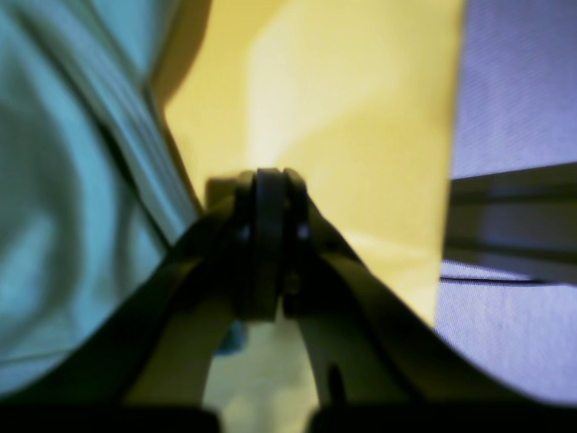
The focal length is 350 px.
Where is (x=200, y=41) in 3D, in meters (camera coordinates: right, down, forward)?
(-0.031, -0.062, 0.124)

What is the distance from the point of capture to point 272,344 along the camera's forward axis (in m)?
0.117

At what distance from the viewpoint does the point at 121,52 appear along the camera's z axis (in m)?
0.111

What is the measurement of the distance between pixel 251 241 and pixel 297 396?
60 millimetres

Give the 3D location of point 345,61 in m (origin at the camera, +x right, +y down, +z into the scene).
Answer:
(0.021, -0.058, 0.135)

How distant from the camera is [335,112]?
133 millimetres

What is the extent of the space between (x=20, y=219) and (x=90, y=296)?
0.032 metres

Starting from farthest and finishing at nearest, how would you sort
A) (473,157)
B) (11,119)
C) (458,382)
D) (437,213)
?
(473,157) → (437,213) → (11,119) → (458,382)

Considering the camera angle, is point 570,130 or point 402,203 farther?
point 570,130

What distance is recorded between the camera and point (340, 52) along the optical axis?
0.443 ft

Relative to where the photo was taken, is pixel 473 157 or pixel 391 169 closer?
pixel 391 169

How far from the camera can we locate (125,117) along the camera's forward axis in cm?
11.0

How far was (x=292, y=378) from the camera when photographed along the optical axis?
0.388 feet

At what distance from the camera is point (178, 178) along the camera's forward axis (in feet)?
0.384

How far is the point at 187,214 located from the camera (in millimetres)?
116

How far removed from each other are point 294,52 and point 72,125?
8.1 cm

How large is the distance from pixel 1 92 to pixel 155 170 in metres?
0.052

